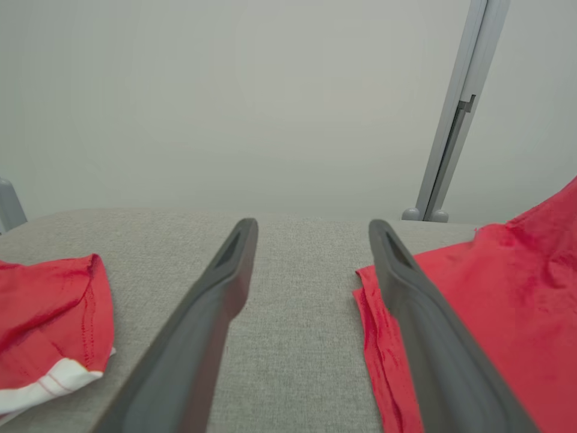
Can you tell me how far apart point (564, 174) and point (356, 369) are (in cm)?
74.1

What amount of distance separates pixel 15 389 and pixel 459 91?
70.3 centimetres

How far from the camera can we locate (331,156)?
2.077 ft

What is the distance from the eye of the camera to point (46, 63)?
23.28 inches

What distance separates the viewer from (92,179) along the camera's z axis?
0.716m

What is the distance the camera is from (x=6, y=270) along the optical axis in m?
0.246

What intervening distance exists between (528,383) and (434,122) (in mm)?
526

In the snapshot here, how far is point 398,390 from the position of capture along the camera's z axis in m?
0.172

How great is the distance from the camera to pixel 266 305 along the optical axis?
24.1 cm

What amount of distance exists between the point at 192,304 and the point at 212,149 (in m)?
0.617

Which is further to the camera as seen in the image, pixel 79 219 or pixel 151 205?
pixel 151 205

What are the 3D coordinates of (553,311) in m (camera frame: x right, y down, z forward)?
(0.226, 0.082, 0.225)

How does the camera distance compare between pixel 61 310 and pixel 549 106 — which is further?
pixel 549 106

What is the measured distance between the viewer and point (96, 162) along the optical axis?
0.691m

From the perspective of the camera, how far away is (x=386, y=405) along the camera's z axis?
0.547ft

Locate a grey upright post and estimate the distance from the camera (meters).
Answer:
(454, 114), 0.568 meters

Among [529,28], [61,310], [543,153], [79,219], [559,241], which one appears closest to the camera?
[61,310]

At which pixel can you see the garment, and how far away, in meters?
[540,289], 0.247 meters

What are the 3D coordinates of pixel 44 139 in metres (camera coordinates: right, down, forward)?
(-0.527, -0.167, 0.674)
